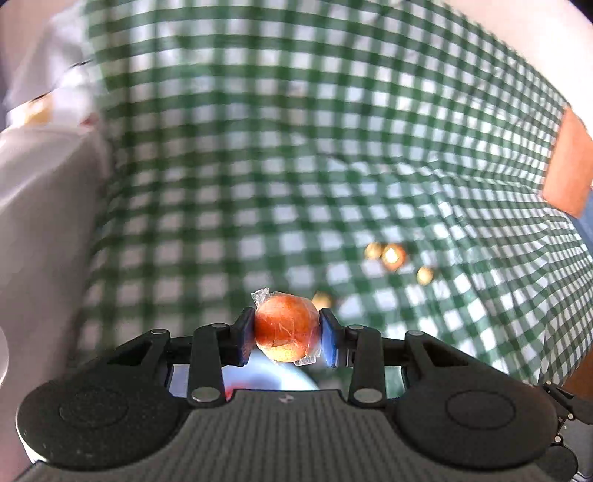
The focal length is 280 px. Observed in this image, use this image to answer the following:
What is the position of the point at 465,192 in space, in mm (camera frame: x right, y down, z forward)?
(436, -136, 572)

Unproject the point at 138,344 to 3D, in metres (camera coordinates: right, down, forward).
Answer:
(-0.051, 0.033, 0.080)

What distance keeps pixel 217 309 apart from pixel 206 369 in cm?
27.2

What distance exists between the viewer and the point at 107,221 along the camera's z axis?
371 mm

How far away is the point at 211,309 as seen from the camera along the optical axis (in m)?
0.33

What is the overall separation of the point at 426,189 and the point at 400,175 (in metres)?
0.06

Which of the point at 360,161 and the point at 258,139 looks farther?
the point at 360,161

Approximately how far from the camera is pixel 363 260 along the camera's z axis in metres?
0.42

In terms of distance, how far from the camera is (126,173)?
43.2cm

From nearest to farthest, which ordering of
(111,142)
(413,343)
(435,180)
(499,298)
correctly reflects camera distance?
1. (413,343)
2. (111,142)
3. (499,298)
4. (435,180)

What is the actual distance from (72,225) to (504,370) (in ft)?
2.20

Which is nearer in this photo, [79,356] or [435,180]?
[79,356]

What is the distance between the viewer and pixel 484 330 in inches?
14.17

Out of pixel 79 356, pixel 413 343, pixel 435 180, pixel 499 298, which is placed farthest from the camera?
pixel 435 180

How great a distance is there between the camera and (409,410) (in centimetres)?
5.2

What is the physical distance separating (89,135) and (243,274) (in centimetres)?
30.5

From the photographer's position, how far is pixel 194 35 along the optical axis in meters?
0.34

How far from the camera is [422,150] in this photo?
1.910 ft

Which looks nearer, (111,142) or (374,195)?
(111,142)

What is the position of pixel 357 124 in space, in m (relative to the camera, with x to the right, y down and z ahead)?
(0.144, -0.258, 0.525)

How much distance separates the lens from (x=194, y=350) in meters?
0.08

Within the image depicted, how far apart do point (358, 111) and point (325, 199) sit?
8.33 inches

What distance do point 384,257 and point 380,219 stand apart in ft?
0.30
